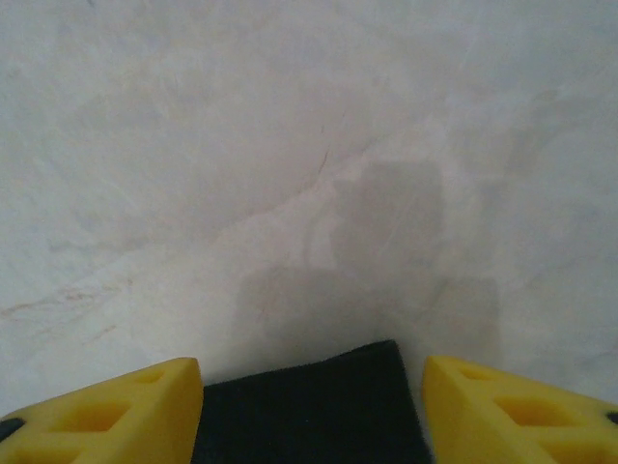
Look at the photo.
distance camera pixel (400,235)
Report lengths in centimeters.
about 10.2 cm
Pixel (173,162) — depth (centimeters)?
about 11.3 cm
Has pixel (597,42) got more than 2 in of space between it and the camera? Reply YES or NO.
YES
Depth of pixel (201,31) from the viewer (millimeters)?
about 109 mm
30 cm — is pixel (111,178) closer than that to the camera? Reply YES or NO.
YES
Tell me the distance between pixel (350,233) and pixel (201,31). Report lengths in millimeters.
about 72 mm
